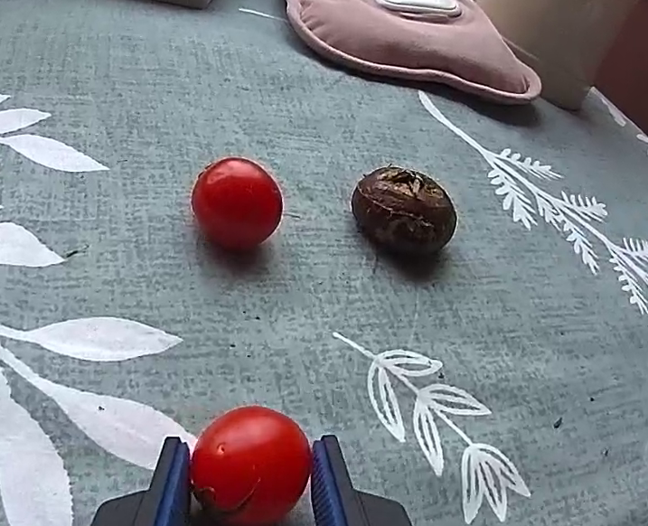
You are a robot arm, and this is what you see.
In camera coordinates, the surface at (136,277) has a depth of 6in.
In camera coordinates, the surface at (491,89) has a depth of 13in.
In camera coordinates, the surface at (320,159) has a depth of 9in.
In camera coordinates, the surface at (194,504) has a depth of 5in.
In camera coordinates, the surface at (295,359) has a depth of 6in.
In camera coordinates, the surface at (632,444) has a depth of 7in.
